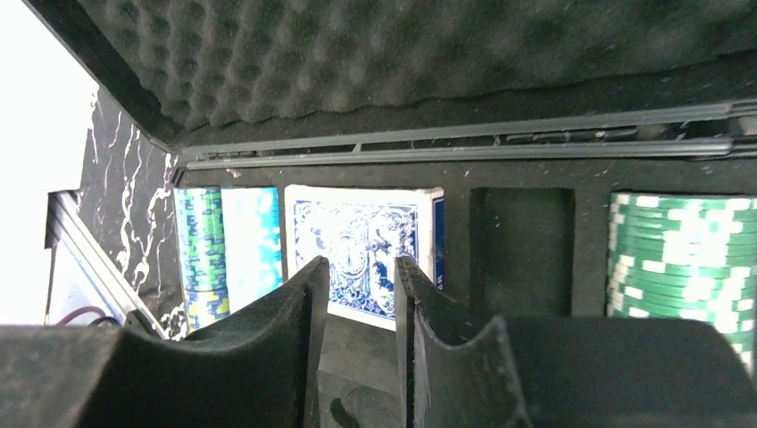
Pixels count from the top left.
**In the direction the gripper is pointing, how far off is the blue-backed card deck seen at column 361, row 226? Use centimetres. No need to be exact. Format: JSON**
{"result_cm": 3}

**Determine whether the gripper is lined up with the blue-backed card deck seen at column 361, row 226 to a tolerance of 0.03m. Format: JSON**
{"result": true}

